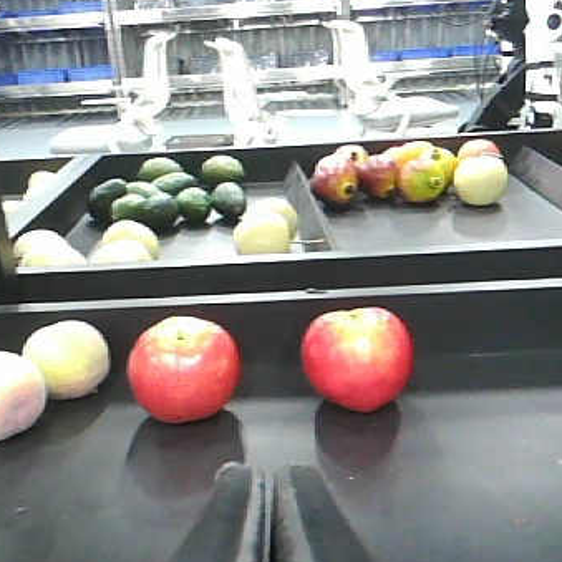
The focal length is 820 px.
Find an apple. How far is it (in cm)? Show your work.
Pixel: (183, 363)
Edge pixels: (126, 369), (239, 369)
Size in the image = 239 - 126 = 113 px
Actual size ≈ 9.8 cm
Depth = focal length * actual size / size in the image = 820 * 9.8 / 113 = 71.1 cm
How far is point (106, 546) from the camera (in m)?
0.574
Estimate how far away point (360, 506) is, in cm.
59.7
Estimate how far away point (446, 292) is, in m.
0.803
